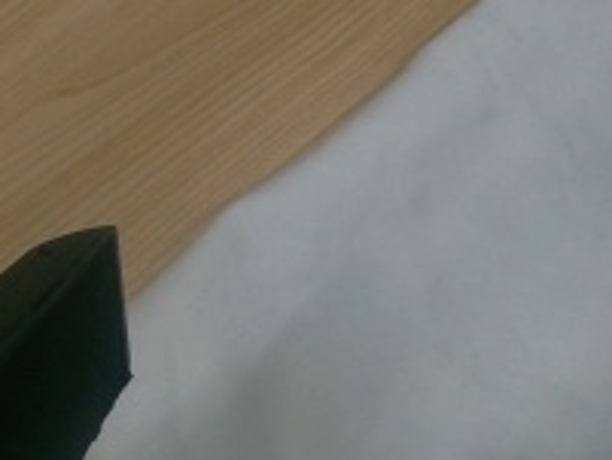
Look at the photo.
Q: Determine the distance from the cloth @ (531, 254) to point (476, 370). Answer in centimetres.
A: 3.7 centimetres
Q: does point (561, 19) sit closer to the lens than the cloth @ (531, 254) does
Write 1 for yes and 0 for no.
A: 0
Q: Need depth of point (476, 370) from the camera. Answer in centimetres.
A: 16.5 centimetres
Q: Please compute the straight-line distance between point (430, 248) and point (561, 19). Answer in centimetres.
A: 9.4 centimetres
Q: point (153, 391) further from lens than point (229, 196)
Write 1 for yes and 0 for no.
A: 0
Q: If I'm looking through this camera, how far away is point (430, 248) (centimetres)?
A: 17.9 centimetres
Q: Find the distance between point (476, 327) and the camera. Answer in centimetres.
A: 17.0 centimetres
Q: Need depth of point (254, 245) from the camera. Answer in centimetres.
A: 16.9 centimetres
